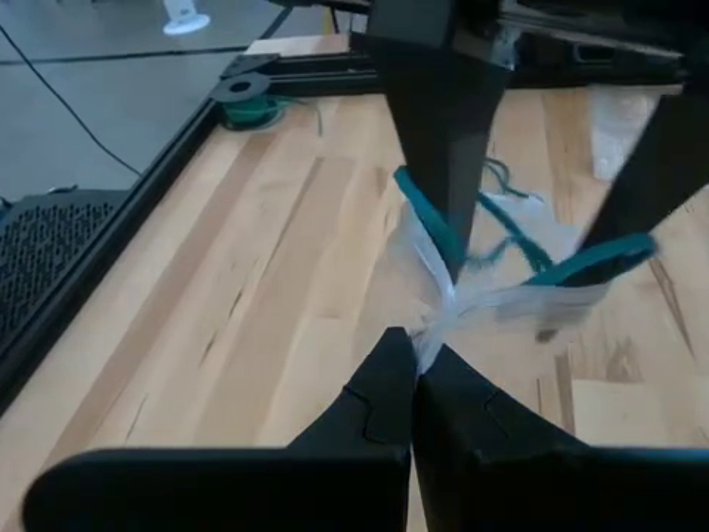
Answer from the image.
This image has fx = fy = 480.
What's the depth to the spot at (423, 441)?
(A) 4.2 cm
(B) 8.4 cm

B

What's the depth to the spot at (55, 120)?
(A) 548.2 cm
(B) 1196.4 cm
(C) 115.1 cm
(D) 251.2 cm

D

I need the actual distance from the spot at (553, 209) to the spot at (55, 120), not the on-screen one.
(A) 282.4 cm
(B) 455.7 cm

A

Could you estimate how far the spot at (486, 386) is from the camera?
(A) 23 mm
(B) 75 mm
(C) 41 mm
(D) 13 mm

B

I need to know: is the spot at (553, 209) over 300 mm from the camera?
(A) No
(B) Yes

B

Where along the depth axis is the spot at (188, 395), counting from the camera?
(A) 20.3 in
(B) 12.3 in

B

